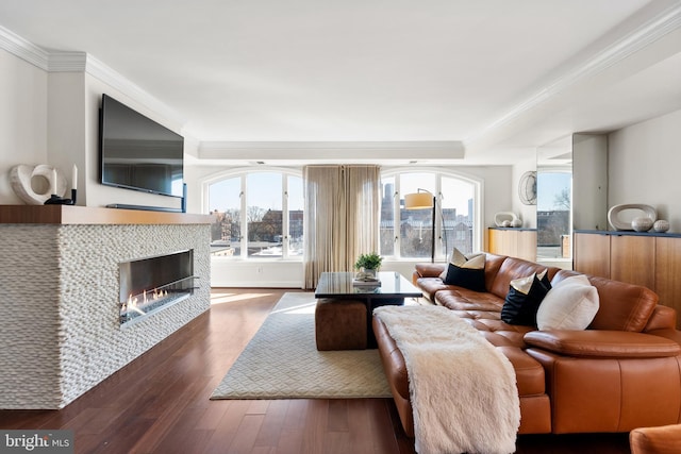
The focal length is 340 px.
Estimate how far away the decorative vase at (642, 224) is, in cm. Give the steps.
Endpoints: (630, 224), (653, 224)
Real span: about 21.1 cm
Apparent span = 653 - 630 = 23 px
Distance = focal length * real span / apparent span = 340 * 21.1 / 23 = 311.9 cm
